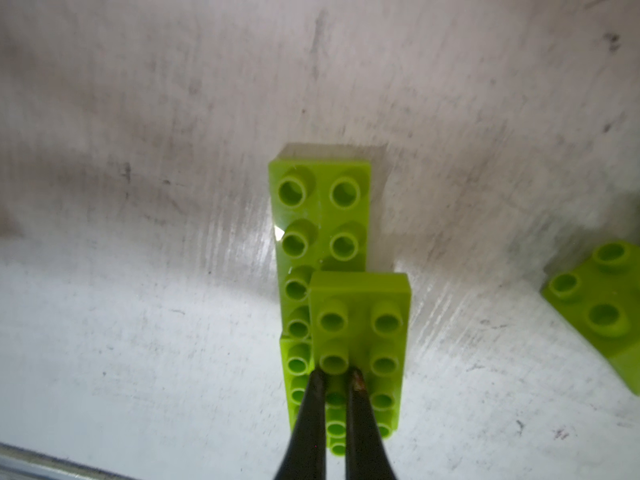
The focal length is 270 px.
Prompt: Tell me the distance from the viewpoint to the surface at (497,352).
Response: 4.6 inches

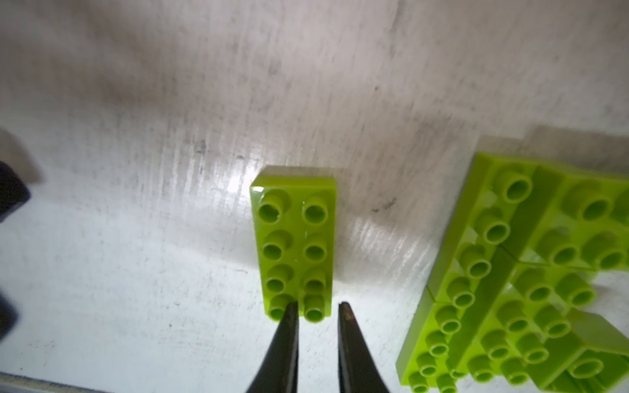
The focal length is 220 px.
Prompt: Tell me the distance from the viewpoint to the surface at (408,221).
Response: 3.9 inches

